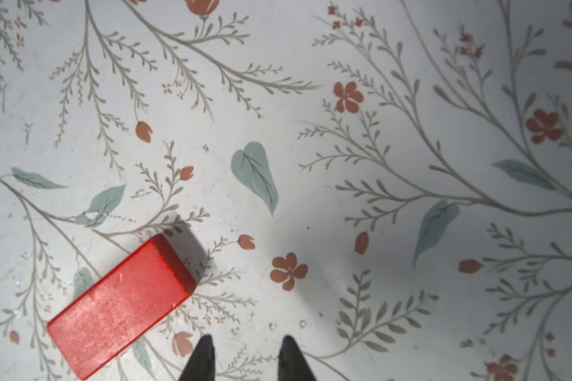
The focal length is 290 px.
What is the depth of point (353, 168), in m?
0.134
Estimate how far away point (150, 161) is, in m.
0.137
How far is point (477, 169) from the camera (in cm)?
13.2
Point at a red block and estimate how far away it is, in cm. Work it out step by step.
Pixel: (149, 283)
Endpoints: (100, 281), (142, 333)
Apparent size = sqrt((142 - 100)^2 + (333 - 281)^2) = 67 px
Actual size: about 2.8 cm
Distance = focal length * actual size / apparent size = 290 * 2.8 / 67 = 12.1 cm
